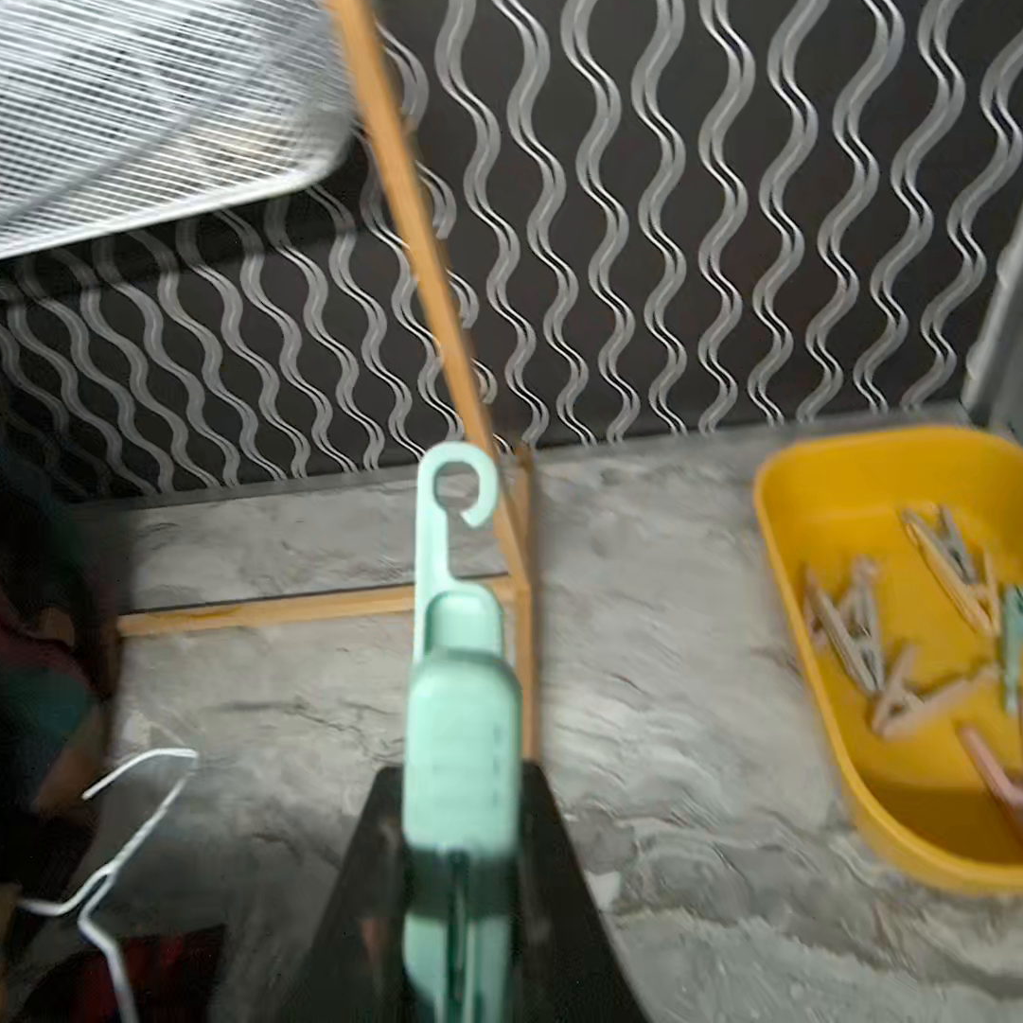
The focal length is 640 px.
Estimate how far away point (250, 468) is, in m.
0.68
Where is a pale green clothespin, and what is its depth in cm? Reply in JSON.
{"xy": [470, 985], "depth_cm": 6.5}
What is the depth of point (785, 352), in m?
0.52
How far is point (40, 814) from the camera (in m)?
0.43
